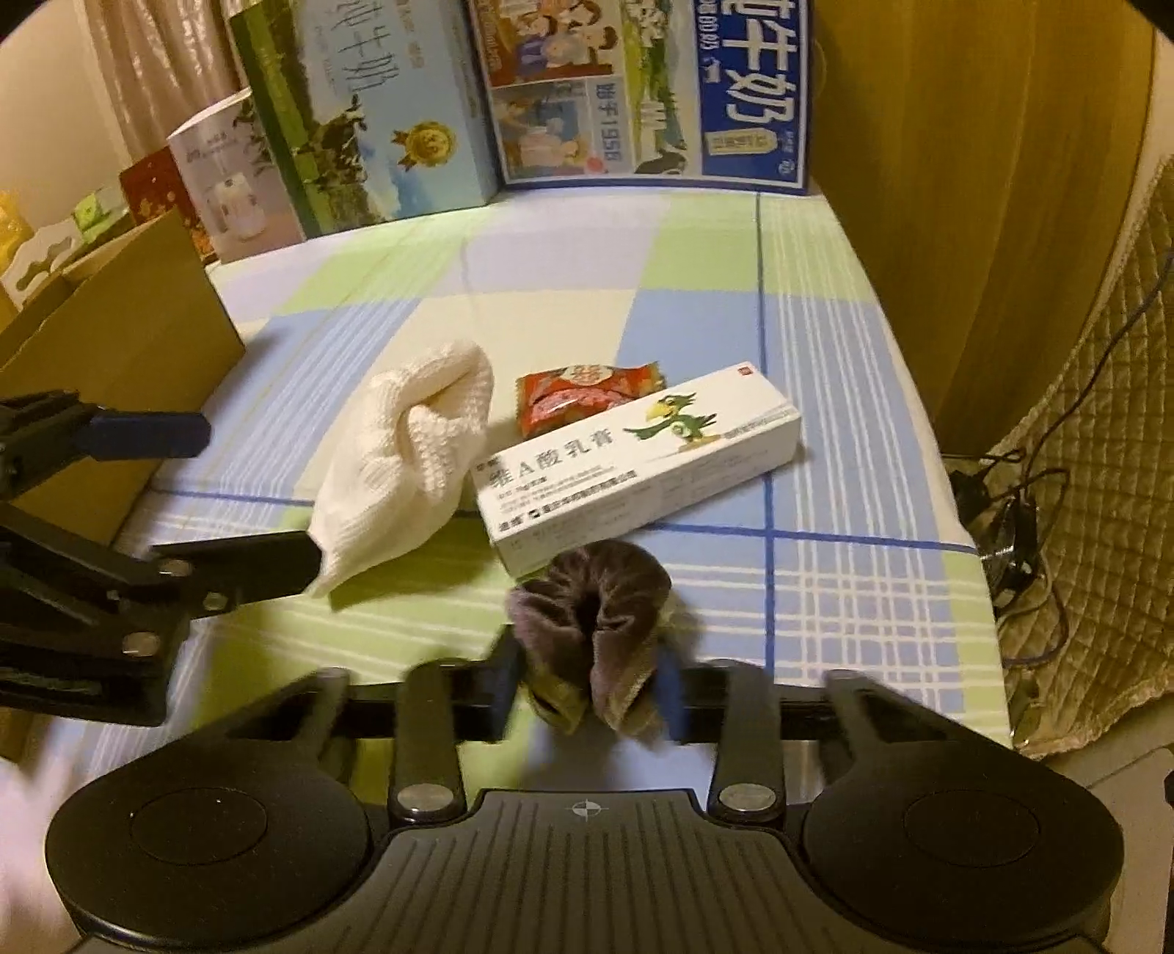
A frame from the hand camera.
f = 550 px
1. A robot ignoring depth compares the image sizes of the dark brown velvet scrunchie and the green bird. Would it underestimate or overestimate the true size of the green bird relative to the dark brown velvet scrunchie?
1) overestimate
2) underestimate
2
2. Does the green bird miss out on being the less distant of it and the dark brown velvet scrunchie from the lens?
1) no
2) yes
2
